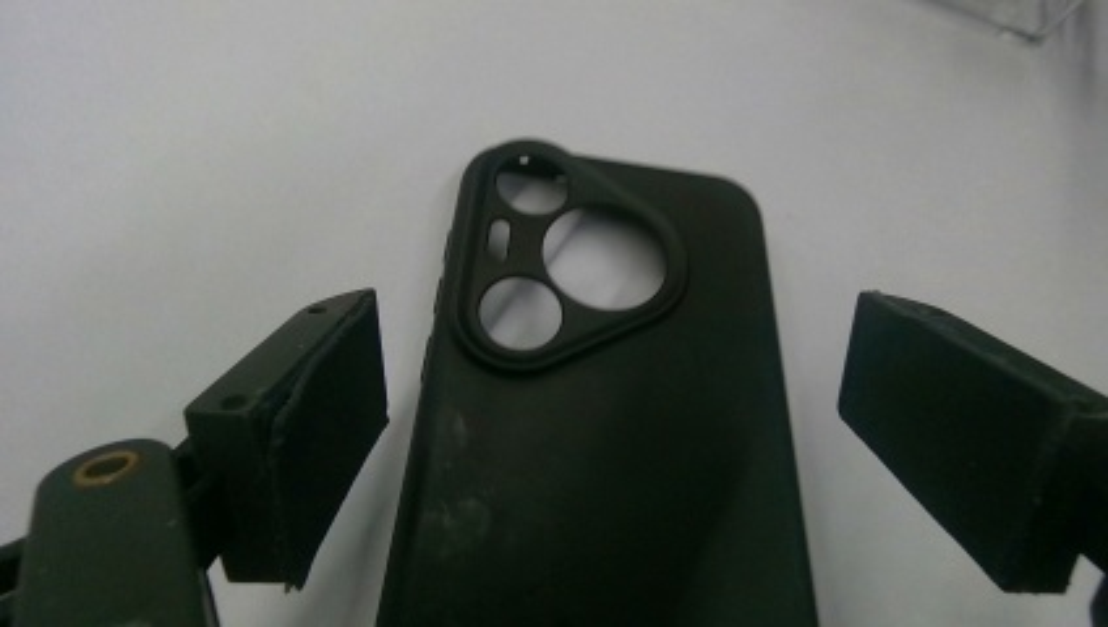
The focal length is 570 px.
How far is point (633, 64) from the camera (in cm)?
18.1
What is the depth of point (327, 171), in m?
0.145
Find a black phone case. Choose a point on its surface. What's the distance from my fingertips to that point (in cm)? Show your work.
Where the fingertips would meet: pixel (605, 346), depth ~ 11.2 cm
Black phone case: pixel (602, 497), depth ~ 10.4 cm
Ahead = object depth - fingertip depth = 10.4 - 11.2 = -0.8 cm
Right of the fingertips ~ -0.1 cm
Down from the fingertips ~ 2.7 cm
Total distance = sqrt(ahead**2 + right**2 + down**2) = sqrt((-0.8)**2 + (-0.1)**2 + 2.7**2) = 2.8 cm
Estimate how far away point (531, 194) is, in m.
0.141
